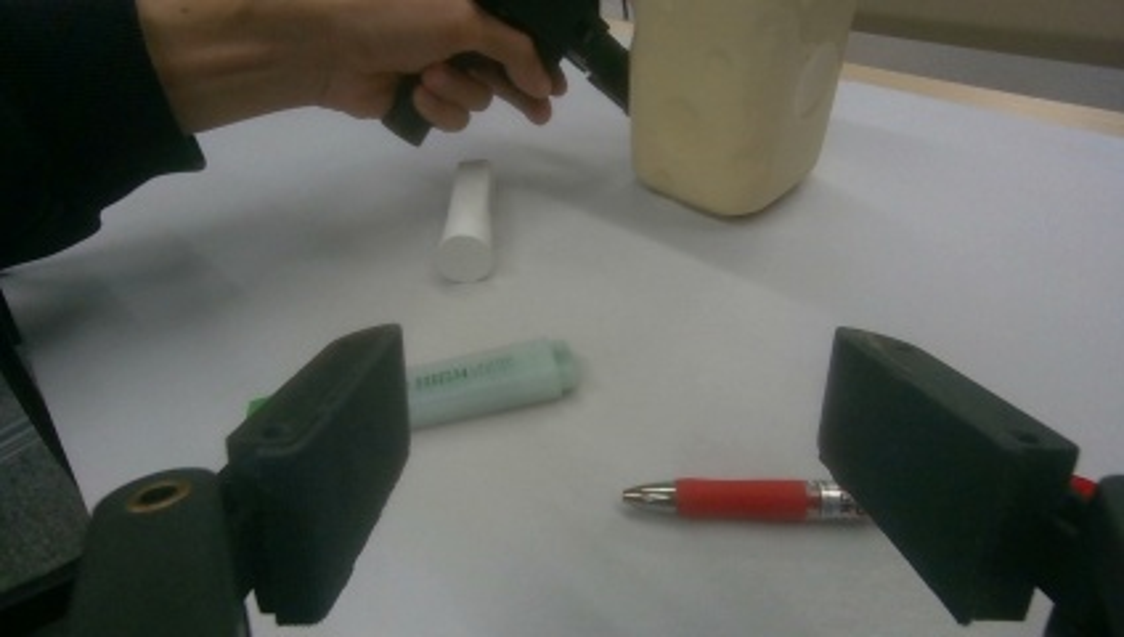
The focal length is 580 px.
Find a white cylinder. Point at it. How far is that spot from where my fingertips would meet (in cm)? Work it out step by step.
Where the fingertips would meet: at (606, 352), depth ≈ 11.2 cm
White cylinder: at (465, 240), depth ≈ 26.3 cm
Ahead = object depth - fingertip depth = 26.3 - 11.2 = 15.1 cm
Right of the fingertips ≈ -5.3 cm
Down from the fingertips ≈ -4.2 cm
Straight-line distance = √(ahead² + right² + down²) = √(15.1² + (-5.3)² + (-4.2)²) = 16.5 cm
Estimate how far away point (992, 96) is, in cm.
43.5
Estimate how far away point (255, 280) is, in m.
0.292
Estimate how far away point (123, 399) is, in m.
0.235
